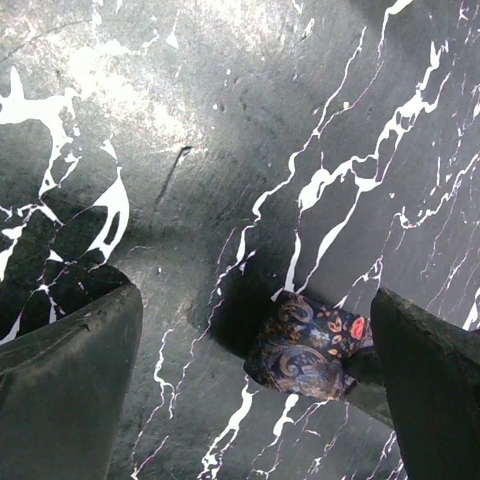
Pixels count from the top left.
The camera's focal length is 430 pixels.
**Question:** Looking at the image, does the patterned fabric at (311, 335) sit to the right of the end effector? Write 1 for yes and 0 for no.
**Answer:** 1

